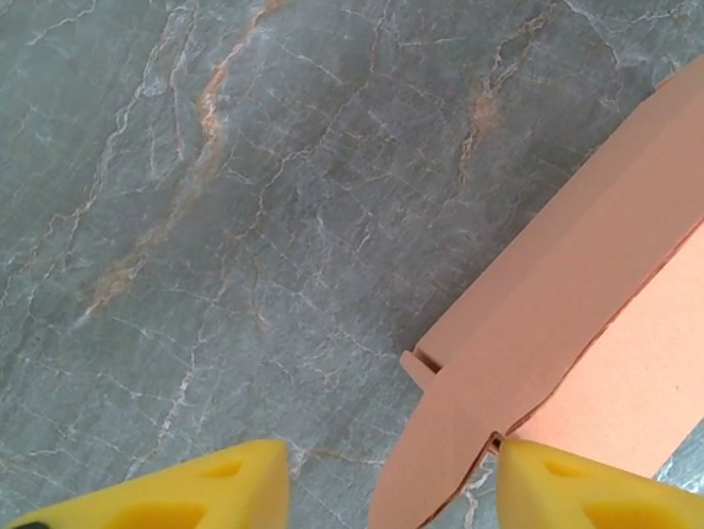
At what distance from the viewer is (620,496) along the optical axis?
0.07 meters

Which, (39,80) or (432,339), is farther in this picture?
(39,80)

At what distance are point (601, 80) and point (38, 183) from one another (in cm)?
23.8

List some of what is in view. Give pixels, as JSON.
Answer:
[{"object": "box", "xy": [681, 283]}]

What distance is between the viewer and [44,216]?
0.24 m

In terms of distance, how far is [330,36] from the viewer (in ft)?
0.79

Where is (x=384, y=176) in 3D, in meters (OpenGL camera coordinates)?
(0.014, 0.036, -0.233)

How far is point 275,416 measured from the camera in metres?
0.23

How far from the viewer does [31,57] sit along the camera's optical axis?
245 mm

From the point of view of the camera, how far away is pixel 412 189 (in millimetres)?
232

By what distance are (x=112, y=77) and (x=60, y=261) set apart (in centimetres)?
7.9

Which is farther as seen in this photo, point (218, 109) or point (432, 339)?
point (218, 109)

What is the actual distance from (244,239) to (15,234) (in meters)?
0.09

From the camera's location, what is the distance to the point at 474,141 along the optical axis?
0.23m

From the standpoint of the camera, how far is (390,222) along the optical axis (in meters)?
0.23

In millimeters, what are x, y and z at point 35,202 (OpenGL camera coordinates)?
(-129, 26, -238)

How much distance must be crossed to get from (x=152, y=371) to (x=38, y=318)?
0.05 meters

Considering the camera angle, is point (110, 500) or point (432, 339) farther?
point (432, 339)
